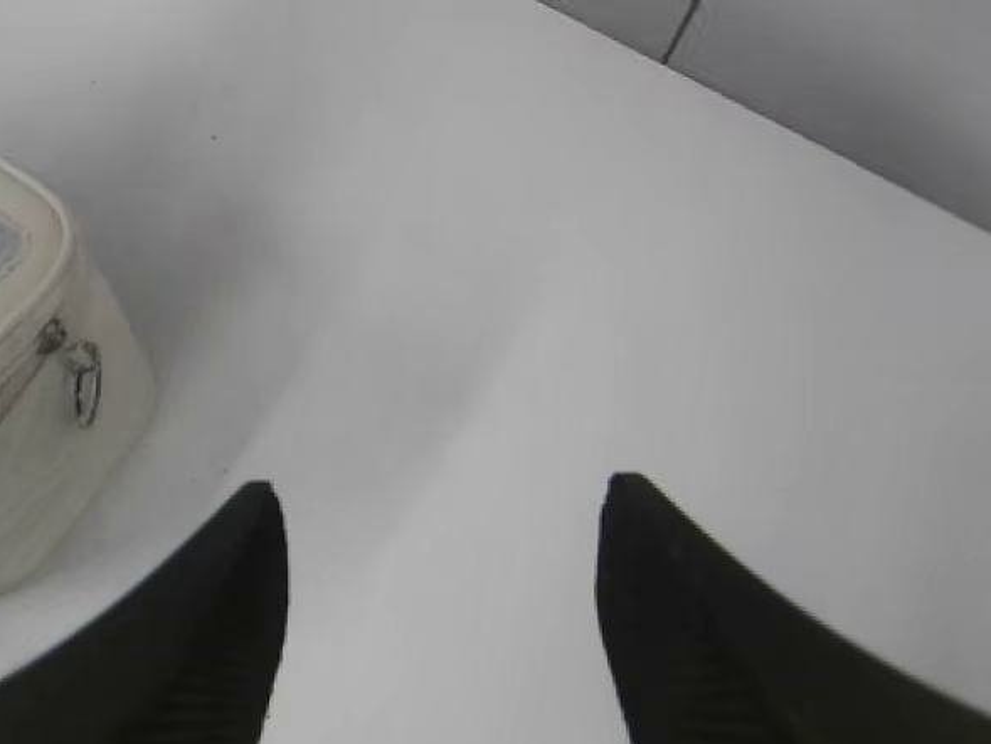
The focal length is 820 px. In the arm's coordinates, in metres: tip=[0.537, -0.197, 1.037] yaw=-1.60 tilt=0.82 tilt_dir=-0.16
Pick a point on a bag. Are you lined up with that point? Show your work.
Bag: at (39, 441)
Spot straight below the gripper: (356, 657)
Error right in the image ≈ -0.112 m
Error up in the image ≈ 0.064 m
Image right, in the arm's axes = (cos(yaw), sin(yaw)) = (cos(-1.60), sin(-1.60)) = (-0.029, -1.000)
Image up, in the arm's axes = (-sin(yaw), cos(yaw)) = (1.000, -0.029)
Move = error right · image right + error up · image up = -0.112 · (-0.029, -1.000) + 0.064 · (1.000, -0.029) = (0.067, 0.110) m
Target = tip + move = (0.537, -0.197) + (0.067, 0.110) = (0.604, -0.087) m
Length of the move = √(0.067² + 0.110²) = 0.129 m
Lined up (within 0.02 m)? 0.129 ≥ 0.02, so no
